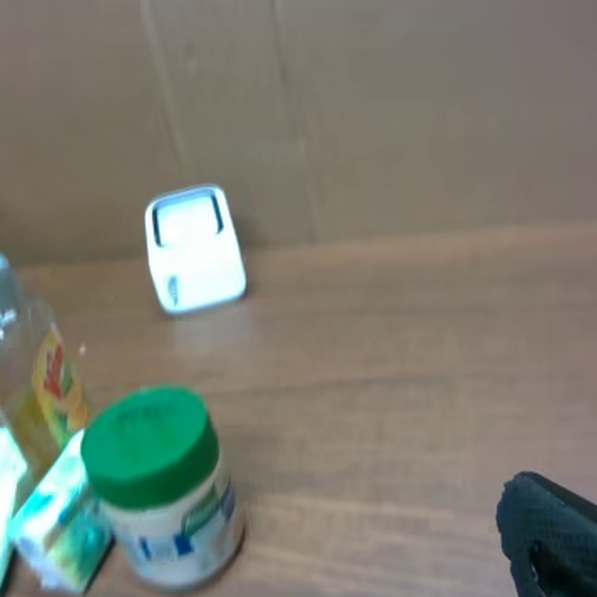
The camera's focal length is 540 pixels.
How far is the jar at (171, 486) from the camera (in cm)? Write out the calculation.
Real span ≈ 6.2 cm
Edge pixels: (103, 512), (225, 467)
Span in the image = √((225 − 103)² + (512 − 467)²) = 130 px
Depth = focal length × real span / span in the image = 540 × 6.2 / 130 = 25.8 cm
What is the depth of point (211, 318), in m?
0.53
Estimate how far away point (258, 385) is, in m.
0.42
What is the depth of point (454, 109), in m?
0.53
